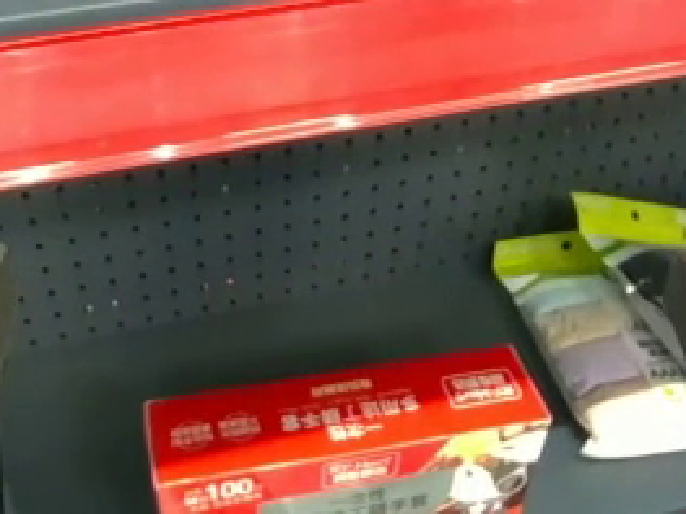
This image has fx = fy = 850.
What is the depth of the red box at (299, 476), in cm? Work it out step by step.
Real size ≈ 23.3 cm
Opposite edges: (157, 499), (544, 437)
Size in the image = sqrt((544 - 157)^2 + (499 - 437)^2) = 392 px
Depth = focal length * real size / size in the image = 850 * 23.3 / 392 = 50.5 cm
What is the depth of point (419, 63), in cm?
26.0
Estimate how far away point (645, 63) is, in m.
0.280
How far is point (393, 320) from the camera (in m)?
0.748
